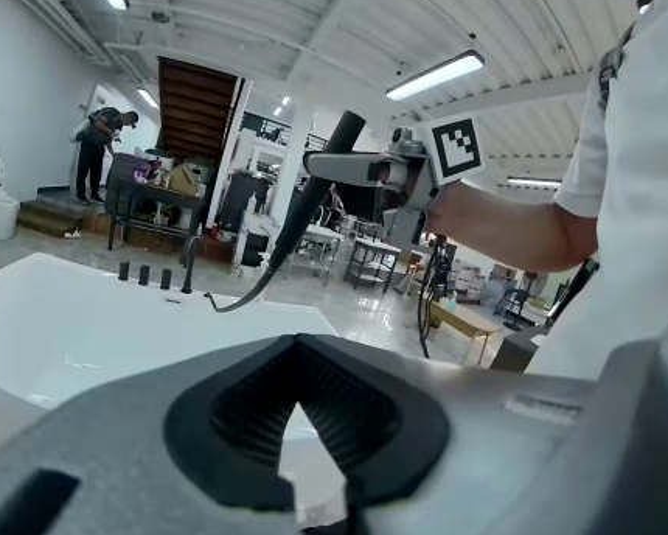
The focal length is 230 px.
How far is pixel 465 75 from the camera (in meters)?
1.976

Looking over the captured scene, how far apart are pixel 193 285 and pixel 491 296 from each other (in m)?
5.981

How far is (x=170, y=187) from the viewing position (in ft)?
8.126

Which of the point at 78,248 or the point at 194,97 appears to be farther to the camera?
the point at 194,97

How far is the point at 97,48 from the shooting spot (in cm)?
130.9

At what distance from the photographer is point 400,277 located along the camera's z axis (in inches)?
194.24

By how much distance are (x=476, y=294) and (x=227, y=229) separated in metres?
5.747

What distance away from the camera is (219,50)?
2.092 metres

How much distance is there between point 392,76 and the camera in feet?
7.800

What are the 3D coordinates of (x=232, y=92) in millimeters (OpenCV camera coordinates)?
(-1607, -2866, 2936)

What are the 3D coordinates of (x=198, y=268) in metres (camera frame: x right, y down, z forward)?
(-1.682, 0.059, 2.641)

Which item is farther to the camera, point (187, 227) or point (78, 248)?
point (187, 227)

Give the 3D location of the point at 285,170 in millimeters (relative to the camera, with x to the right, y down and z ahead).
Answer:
(-679, -1391, 3114)

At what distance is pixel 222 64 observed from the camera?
218.4 centimetres

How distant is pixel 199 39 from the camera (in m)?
1.868

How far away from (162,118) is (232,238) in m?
3.017

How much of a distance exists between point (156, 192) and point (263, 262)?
1587 millimetres

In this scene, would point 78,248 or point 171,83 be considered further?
point 171,83

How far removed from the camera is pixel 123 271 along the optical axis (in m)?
0.810

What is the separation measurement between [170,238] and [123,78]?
4061 mm

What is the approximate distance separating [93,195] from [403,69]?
15.888 feet
